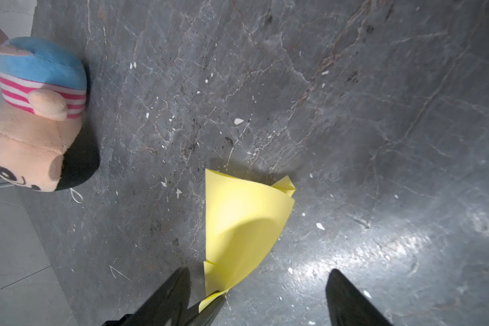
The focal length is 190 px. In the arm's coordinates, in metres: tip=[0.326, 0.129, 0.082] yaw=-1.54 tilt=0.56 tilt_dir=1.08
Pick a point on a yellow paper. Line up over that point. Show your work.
Yellow paper: at (256, 213)
Going straight down, the gripper lands at: (298, 218)
Offset right in the image ~ -0.032 m
Offset up in the image ~ 0.003 m
Image right, in the arm's axes = (cos(yaw), sin(yaw)) = (cos(-1.54), sin(-1.54)) = (0.031, -1.000)
Image up, in the arm's axes = (-sin(yaw), cos(yaw)) = (1.000, 0.031)
Move = offset right * image right + offset up * image up = -0.032 * (0.031, -1.000) + 0.003 * (1.000, 0.031) = (0.002, 0.032) m
Goal = tip + move = (0.326, 0.129) + (0.002, 0.032) = (0.328, 0.161) m
Length of the move = sqrt(0.002**2 + 0.032**2) = 0.032 m
Lined up before moving (within 0.02 m)? 0.032 >= 0.02, so no
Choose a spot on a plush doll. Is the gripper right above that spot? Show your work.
Plush doll: at (42, 73)
Going straight down, the gripper lands at: (298, 218)
Offset right in the image ~ -0.275 m
Offset up in the image ~ 0.124 m
Image right, in the arm's axes = (cos(yaw), sin(yaw)) = (cos(-1.54), sin(-1.54)) = (0.031, -1.000)
Image up, in the arm's axes = (-sin(yaw), cos(yaw)) = (1.000, 0.031)
Move = offset right * image right + offset up * image up = -0.275 * (0.031, -1.000) + 0.124 * (1.000, 0.031) = (0.115, 0.279) m
Goal = tip + move = (0.326, 0.129) + (0.115, 0.279) = (0.441, 0.408) m
Length of the move = sqrt(0.115**2 + 0.279**2) = 0.302 m
Lined up (within 0.02 m)? 0.302 >= 0.02, so no
